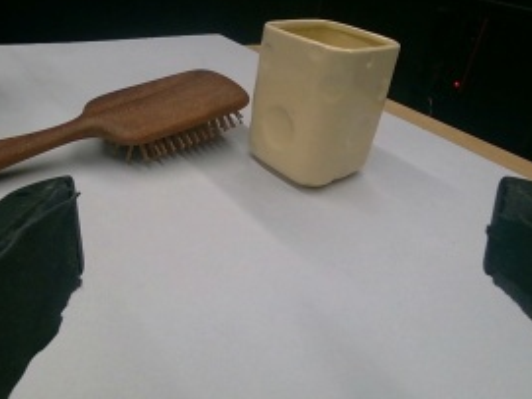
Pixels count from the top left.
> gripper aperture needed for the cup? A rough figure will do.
The span of the cup from edge to edge is 10 centimeters.
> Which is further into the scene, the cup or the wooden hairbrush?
Measured from the camera, the farther of the cup and the wooden hairbrush is the wooden hairbrush.
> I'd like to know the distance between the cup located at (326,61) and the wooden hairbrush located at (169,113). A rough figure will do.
The Euclidean distance from the cup located at (326,61) to the wooden hairbrush located at (169,113) measures 12 centimeters.
